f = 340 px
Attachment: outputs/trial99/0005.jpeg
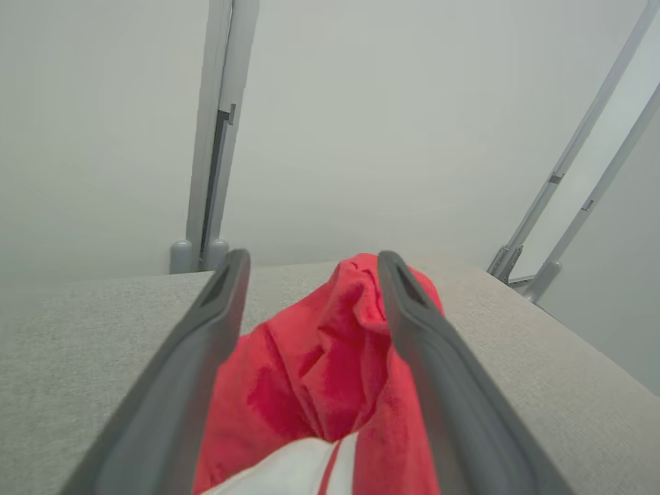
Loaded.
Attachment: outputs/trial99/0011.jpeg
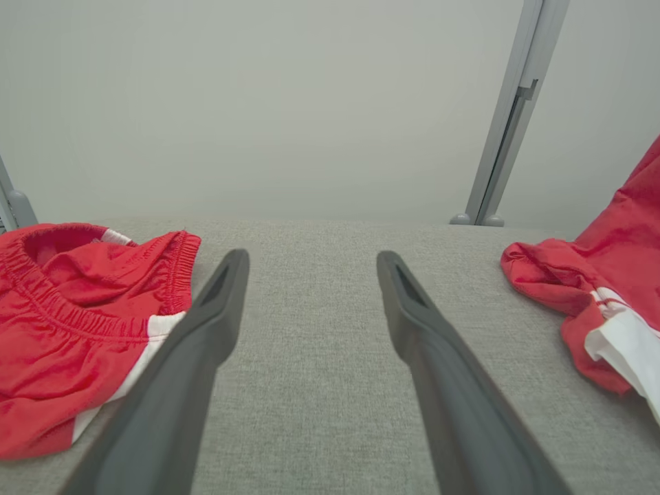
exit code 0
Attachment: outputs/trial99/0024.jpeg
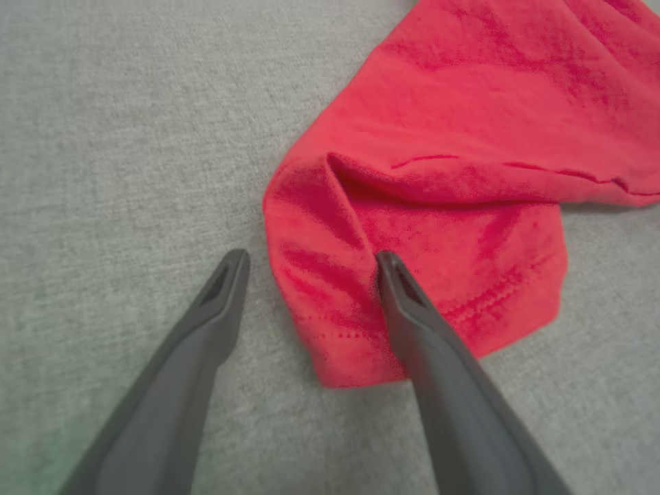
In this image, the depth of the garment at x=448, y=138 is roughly 0.13 m.
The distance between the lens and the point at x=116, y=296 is 0.08 m.
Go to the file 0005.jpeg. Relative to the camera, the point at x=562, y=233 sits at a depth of 1.20 m.
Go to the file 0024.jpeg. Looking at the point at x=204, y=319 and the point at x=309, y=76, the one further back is the point at x=309, y=76.
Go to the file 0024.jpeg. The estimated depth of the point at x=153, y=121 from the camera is 0.11 m.
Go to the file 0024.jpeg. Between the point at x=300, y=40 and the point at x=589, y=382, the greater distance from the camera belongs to the point at x=300, y=40.
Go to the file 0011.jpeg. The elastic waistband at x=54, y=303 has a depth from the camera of 0.21 m.
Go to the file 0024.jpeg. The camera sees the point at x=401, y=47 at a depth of 0.15 m.
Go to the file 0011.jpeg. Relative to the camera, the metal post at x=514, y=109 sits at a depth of 0.59 m.
